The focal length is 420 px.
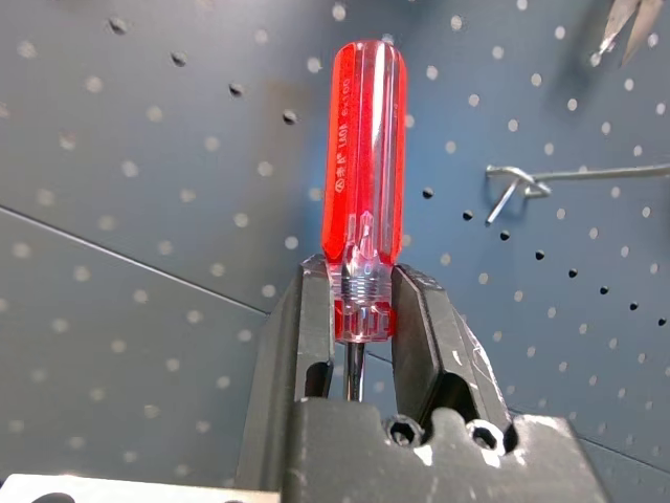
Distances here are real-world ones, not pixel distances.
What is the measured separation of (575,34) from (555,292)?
0.431ft

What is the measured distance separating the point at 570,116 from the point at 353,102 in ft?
0.49

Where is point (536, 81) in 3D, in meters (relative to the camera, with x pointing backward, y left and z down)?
(-0.204, -0.100, -0.086)

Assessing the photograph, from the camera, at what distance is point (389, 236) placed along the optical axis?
0.12 m

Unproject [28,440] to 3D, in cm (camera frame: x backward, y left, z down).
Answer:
(-17.7, 13.2, 8.1)

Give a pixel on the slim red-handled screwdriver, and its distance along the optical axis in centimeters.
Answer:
(364, 199), 11.5 centimeters

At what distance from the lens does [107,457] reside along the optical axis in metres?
0.18

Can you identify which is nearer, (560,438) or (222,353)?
(560,438)

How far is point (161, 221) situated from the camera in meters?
0.18

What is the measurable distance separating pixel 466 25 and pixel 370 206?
0.13m

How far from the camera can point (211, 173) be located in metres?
0.18

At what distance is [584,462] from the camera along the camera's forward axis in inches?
2.30

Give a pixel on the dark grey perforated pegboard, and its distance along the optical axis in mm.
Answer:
(157, 157), 173 mm

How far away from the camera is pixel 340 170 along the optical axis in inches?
4.70

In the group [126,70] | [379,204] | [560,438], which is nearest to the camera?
[560,438]

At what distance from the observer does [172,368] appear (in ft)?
0.60

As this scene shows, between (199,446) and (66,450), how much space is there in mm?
56

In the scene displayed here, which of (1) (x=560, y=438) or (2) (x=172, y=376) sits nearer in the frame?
(1) (x=560, y=438)

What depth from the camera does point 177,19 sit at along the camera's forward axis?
0.552 ft
